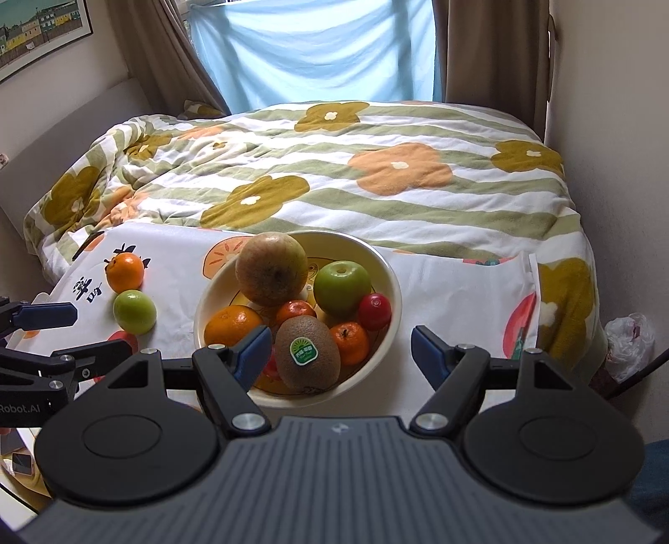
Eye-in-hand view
1. Moving the fuzzy kiwi @ [305, 348] toward the soft printed cloth @ [447, 180]: is that a move to the left or to the right in this view? Return JSON.
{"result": "right"}
2. Looking at the gripper camera image, is the large yellow-brown apple @ [270, 267] wider than 1 inch? Return JSON.
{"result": true}
3. Which is it for the soft printed cloth @ [447, 180] to reach the bowl @ [324, 246]: farther from the camera, or closer to it? Return JSON.
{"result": "closer"}
4. If someone dragged the soft printed cloth @ [447, 180] to the large yellow-brown apple @ [270, 267], would that drag bring the object closer to the camera or farther from it? Return JSON.
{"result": "closer"}
5. If the large yellow-brown apple @ [270, 267] stays put, which way does the soft printed cloth @ [447, 180] go to reach it, right or left? Return JSON.
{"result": "left"}
6. To head to the large yellow-brown apple @ [270, 267], should the soft printed cloth @ [447, 180] move down or up in the image? Return JSON.
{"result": "down"}
7. Using the bowl @ [324, 246] as the anchor, say whether the soft printed cloth @ [447, 180] is right or left of it in the image. Return JSON.
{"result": "right"}
